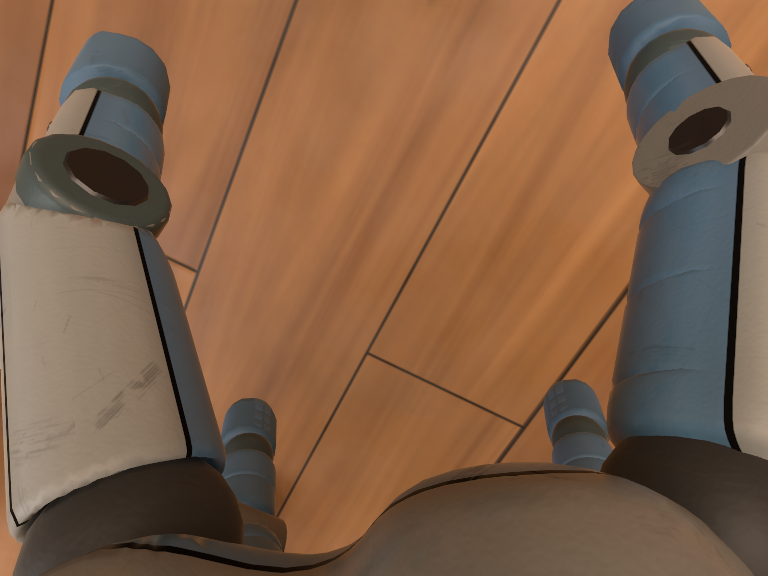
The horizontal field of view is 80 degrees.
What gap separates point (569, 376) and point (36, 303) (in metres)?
0.244

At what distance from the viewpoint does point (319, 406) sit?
0.269m

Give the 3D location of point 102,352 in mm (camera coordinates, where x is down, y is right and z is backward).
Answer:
(8, -33, -55)

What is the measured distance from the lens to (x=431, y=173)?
0.718 ft

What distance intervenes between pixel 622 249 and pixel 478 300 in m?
0.073

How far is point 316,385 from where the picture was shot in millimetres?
264

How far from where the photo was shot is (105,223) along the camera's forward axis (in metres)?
0.067

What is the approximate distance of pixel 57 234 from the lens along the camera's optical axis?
0.063 metres

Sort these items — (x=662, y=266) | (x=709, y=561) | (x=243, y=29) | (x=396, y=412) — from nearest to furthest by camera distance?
(x=709, y=561)
(x=662, y=266)
(x=243, y=29)
(x=396, y=412)

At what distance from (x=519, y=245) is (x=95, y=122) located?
0.613 ft

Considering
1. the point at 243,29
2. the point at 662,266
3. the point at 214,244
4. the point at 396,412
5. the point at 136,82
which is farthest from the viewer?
the point at 396,412

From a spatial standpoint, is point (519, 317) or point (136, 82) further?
point (519, 317)

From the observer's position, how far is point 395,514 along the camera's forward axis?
0.117 feet

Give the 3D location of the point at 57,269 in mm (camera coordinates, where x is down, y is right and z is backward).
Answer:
(-2, -42, -60)

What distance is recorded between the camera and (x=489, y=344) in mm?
247

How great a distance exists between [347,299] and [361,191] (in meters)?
0.057

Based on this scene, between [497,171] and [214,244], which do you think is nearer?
[497,171]

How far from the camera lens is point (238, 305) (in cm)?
25.1

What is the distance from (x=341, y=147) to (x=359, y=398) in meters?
0.138

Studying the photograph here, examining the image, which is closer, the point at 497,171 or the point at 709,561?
the point at 709,561

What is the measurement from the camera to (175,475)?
51 mm

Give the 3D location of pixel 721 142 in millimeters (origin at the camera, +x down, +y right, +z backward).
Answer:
(-21, 48, -66)
